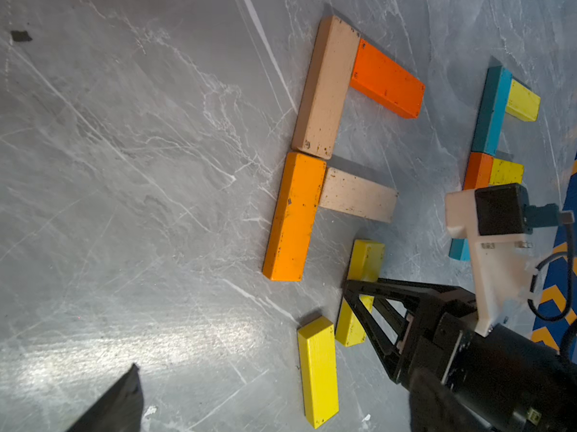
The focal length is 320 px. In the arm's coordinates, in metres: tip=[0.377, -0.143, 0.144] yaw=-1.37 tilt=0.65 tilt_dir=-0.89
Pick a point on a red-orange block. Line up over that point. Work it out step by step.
Red-orange block: at (380, 79)
Where the gripper would land: (163, 260)
Error right in the picture ~ 0.171 m
Error up in the picture ~ 0.112 m
Picture right, in the arm's axes = (cos(yaw), sin(yaw)) = (cos(-1.37), sin(-1.37)) = (0.199, -0.980)
Picture up, in the arm's axes = (-sin(yaw), cos(yaw)) = (0.980, 0.199)
Move = error right * picture right + error up * picture up = 0.171 * (0.199, -0.980) + 0.112 * (0.980, 0.199) = (0.144, -0.145) m
Target = tip + move = (0.377, -0.143) + (0.144, -0.145) = (0.521, -0.288) m
Length of the move = sqrt(0.144**2 + (-0.145)**2) = 0.204 m
Already lined up (within 0.02 m)? 0.204 >= 0.02, so no
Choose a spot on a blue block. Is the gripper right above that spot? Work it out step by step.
Blue block: at (499, 79)
Where the gripper would land: (163, 260)
Error right in the picture ~ 0.368 m
Error up in the picture ~ 0.130 m
Picture right, in the arm's axes = (cos(yaw), sin(yaw)) = (cos(-1.37), sin(-1.37)) = (0.199, -0.980)
Picture up, in the arm's axes = (-sin(yaw), cos(yaw)) = (0.980, 0.199)
Move = error right * picture right + error up * picture up = 0.368 * (0.199, -0.980) + 0.130 * (0.980, 0.199) = (0.201, -0.335) m
Target = tip + move = (0.377, -0.143) + (0.201, -0.335) = (0.578, -0.478) m
Length of the move = sqrt(0.201**2 + (-0.335)**2) = 0.391 m
Lined up (within 0.02 m)? 0.391 >= 0.02, so no
